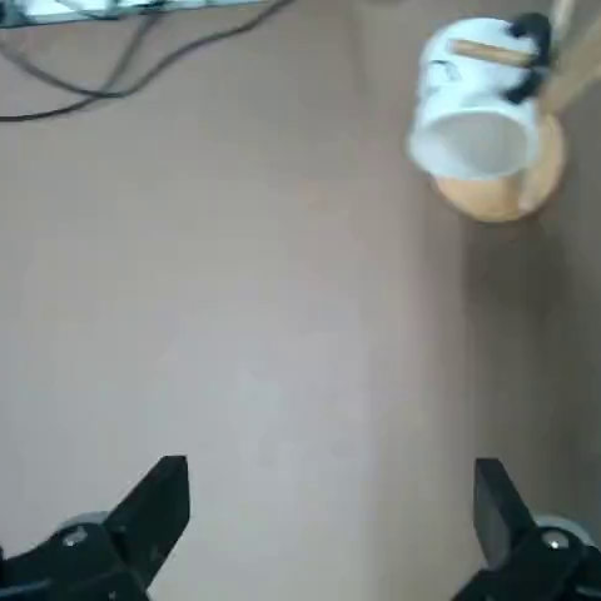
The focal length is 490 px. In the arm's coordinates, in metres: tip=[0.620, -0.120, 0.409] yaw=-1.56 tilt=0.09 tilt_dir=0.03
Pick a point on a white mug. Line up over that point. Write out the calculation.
White mug: at (476, 105)
Where the gripper would land: (359, 338)
Gap right in the picture ≈ 0.086 m
Gap up in the picture ≈ 0.182 m
Picture right, in the arm's axes = (cos(yaw), sin(yaw)) = (cos(-1.56), sin(-1.56)) = (0.011, -1.000)
Picture up, in the arm's axes = (-sin(yaw), cos(yaw)) = (1.000, 0.011)
Move = gap right × picture right + gap up × picture up = 0.086 × (0.011, -1.000) + 0.182 × (1.000, 0.011) = (0.183, -0.084) m
Goal = tip + move = (0.620, -0.120) + (0.183, -0.084) = (0.803, -0.204) m
Length of the move = √(0.183² + (-0.084)²) = 0.201 m
Lined up before moving (within 0.02 m)? 0.201 ≥ 0.02, so no
